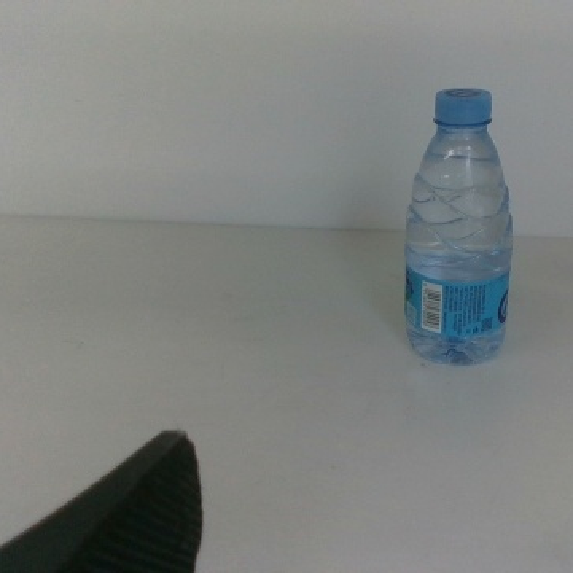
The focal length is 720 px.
Question: Is the bottle @ (459,249) on the left or right of the gripper as seen in the photo?
(A) right
(B) left
Answer: A

Question: how far away is the bottle @ (459,249) from the camera in this shot
(A) 41.5 centimeters
(B) 29.0 centimeters
Answer: A

